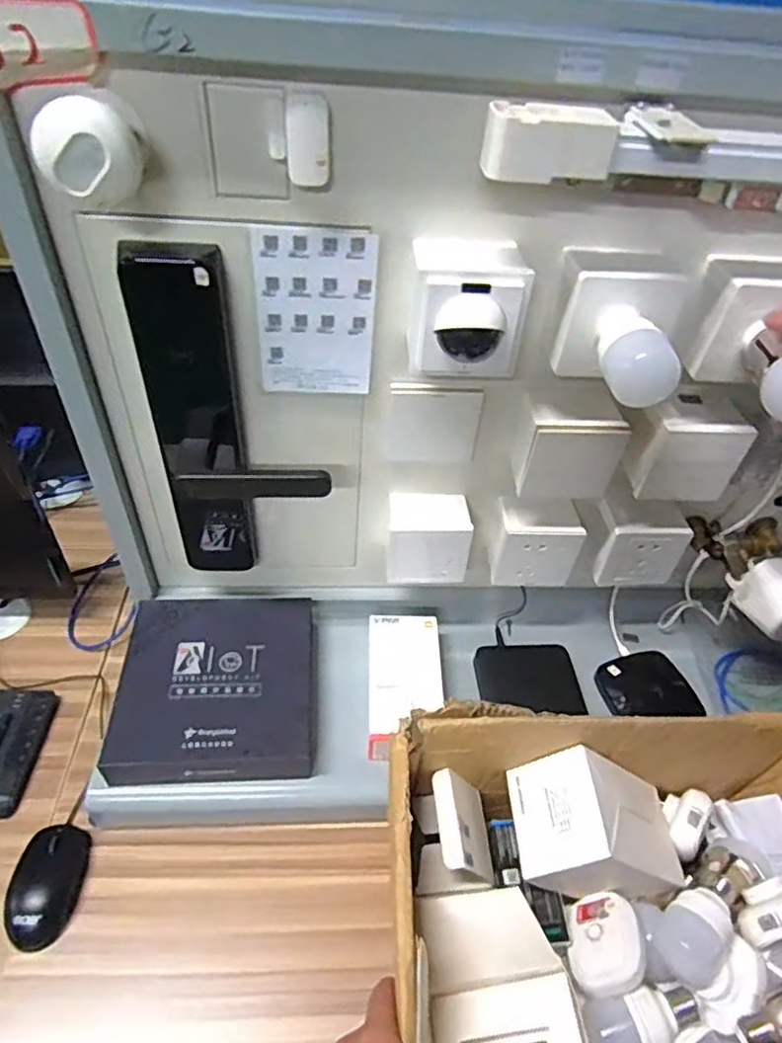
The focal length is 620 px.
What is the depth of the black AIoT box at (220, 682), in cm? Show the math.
Edges: (114, 697), (317, 697)
True size: about 22.0 cm
Apparent size = 317 - 114 = 203 px
Distance from the camera = focal length * true size / apparent size = 620 * 22.0 / 203 = 67.2 cm
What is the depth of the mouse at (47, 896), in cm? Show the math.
Edges: (68, 823), (22, 953)
True size: about 13.4 cm
Apparent size = sqrt((68 - 22)^2 + (953 - 823)^2) = 138 px
Distance from the camera = focal length * true size / apparent size = 620 * 13.4 / 138 = 60.2 cm
